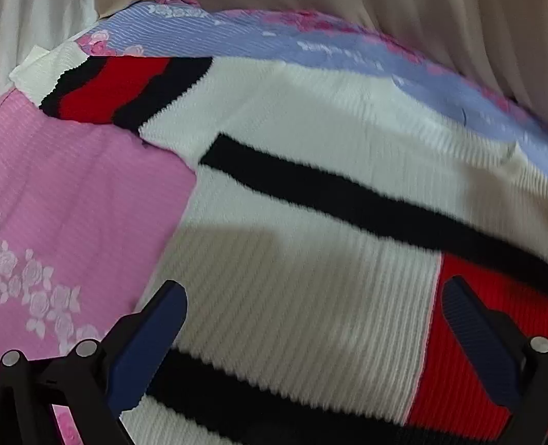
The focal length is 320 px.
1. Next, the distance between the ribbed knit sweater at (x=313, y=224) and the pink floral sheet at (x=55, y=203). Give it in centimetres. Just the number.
24.3
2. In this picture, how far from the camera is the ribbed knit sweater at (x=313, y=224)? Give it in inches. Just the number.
10.3
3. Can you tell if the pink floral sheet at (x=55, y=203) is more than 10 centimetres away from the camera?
yes
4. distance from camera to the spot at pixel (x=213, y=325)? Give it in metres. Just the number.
0.217
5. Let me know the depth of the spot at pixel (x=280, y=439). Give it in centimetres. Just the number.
18.0
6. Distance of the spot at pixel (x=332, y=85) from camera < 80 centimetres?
yes
